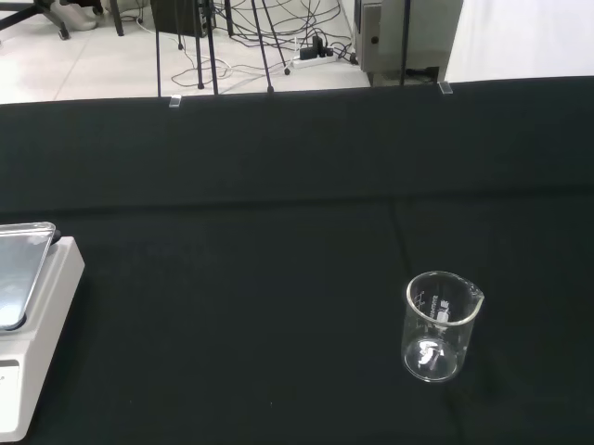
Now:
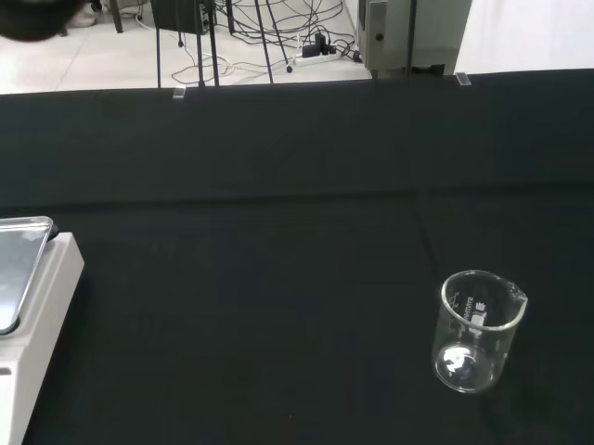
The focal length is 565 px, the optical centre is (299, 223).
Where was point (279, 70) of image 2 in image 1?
[277, 73]
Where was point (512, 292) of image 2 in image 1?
[471, 291]
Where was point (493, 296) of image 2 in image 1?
[455, 294]
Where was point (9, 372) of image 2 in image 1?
[17, 363]
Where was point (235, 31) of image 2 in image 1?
[234, 33]
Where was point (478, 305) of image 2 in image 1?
[442, 303]
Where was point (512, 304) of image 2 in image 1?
[471, 301]
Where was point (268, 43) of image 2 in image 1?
[266, 45]
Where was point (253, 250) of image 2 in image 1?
[242, 253]
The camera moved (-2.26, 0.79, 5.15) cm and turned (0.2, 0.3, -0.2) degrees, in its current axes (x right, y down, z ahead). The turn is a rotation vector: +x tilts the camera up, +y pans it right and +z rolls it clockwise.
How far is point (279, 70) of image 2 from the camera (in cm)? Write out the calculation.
Match in image 1: (277, 73)
Lens distortion: small
Without the rotation = (277, 73) rotated by (-0.2, -0.3, 0.2) degrees = (275, 75)
Disparity in y = 75 - 70 = 5 px, too small to triangulate
Depth by eye ≈ 264.1 cm
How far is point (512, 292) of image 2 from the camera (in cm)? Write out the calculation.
Match in image 1: (471, 291)
Lens distortion: small
Without the rotation = (471, 291) rotated by (-0.2, -0.3, 0.2) degrees = (468, 293)
Disparity in x = 468 - 512 = -44 px
Pixels from centre = 468 - 299 = 169 px
Depth = (focal length × move right - pixels from centre × move ahead) / disparity = (565 × (-2.26) - 169 × 5.15) / (-44) = (-1276.9 - 870.35) / (-44) = -2147.25 / (-44) = 48.8 cm
